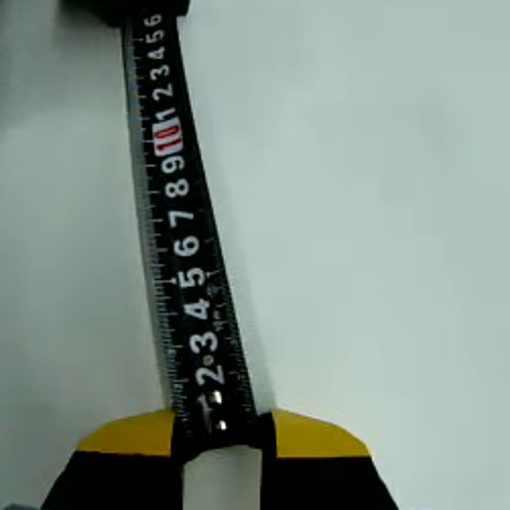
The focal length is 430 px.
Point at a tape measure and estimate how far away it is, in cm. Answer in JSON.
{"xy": [204, 362], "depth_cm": 11.1}
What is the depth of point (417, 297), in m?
0.14
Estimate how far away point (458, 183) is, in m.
0.15
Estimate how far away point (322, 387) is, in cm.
12.8
